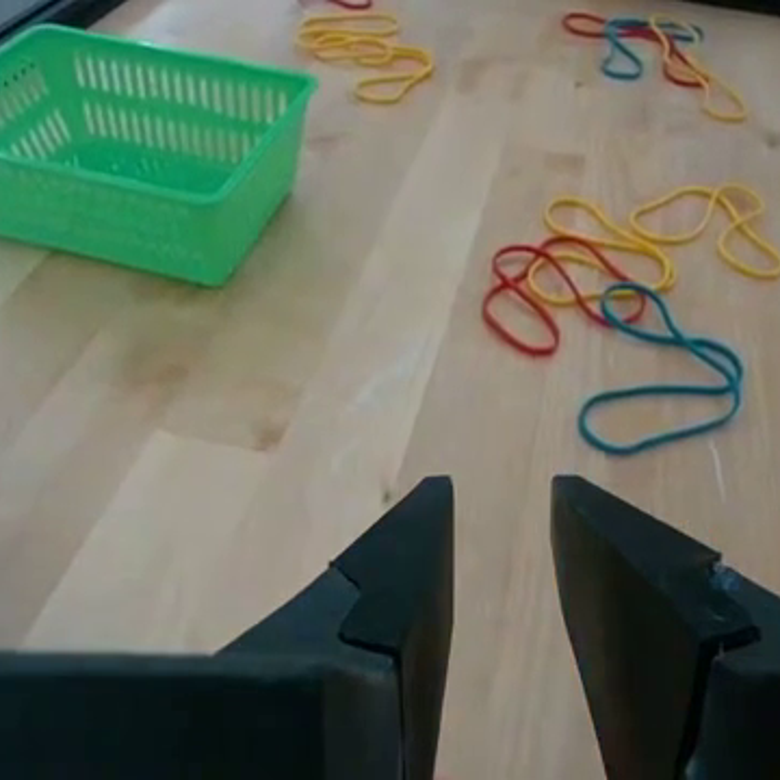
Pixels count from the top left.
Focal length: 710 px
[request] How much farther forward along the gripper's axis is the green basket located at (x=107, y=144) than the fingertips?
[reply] 302 millimetres forward.
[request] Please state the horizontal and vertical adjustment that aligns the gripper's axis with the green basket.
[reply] Move 188 millimetres to the left and 55 millimetres up.
